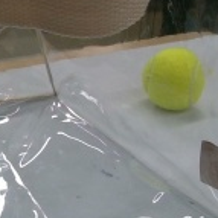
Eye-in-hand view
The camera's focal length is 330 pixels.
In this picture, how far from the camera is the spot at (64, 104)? That's 36.7 cm.
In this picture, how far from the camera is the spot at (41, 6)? That's 11.0 cm.
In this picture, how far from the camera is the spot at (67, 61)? That's 51.0 cm.
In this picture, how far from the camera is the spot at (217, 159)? That's 20.5 cm.
